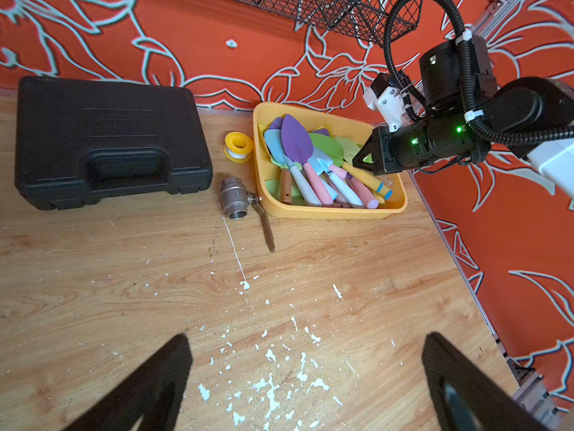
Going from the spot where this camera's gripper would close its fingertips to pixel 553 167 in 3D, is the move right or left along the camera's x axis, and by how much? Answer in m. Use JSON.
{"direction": "right", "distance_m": 0.262}

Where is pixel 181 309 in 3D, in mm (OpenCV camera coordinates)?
(-152, 127, 370)

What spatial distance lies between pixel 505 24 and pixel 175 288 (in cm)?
87.6

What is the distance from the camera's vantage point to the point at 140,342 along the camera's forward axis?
1.109 feet

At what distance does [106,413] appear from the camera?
67 millimetres

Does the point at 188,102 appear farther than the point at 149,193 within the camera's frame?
Yes

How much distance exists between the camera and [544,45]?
46.6cm

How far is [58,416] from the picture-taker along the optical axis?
290 millimetres

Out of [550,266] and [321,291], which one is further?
[550,266]

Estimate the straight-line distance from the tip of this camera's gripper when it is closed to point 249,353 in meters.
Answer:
0.318

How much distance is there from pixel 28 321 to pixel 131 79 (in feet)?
1.297

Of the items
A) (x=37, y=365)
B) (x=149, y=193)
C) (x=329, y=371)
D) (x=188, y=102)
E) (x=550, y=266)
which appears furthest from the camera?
(x=550, y=266)

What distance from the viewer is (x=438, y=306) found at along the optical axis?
52.7 cm

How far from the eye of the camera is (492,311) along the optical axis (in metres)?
0.617

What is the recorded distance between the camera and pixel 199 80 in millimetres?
515

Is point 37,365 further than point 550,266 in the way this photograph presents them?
No

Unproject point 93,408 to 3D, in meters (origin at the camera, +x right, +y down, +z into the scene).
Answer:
(-0.051, 0.047, 0.069)

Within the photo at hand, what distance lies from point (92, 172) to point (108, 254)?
110 millimetres

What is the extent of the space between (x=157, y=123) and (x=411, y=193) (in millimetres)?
636

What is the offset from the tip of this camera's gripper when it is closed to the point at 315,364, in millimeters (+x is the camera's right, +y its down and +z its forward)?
(40, 177, 298)

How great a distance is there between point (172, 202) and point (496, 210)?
2.468 feet

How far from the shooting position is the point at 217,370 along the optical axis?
1.151 ft

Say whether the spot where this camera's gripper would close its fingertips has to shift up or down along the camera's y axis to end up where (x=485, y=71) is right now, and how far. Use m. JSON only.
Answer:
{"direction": "up", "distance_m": 0.212}

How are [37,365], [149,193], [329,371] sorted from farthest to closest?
1. [149,193]
2. [329,371]
3. [37,365]

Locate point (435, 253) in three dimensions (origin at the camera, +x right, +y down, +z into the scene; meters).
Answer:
(0.386, 0.092, 0.599)

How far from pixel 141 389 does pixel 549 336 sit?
81.1cm

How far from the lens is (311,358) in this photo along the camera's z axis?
39.7 cm
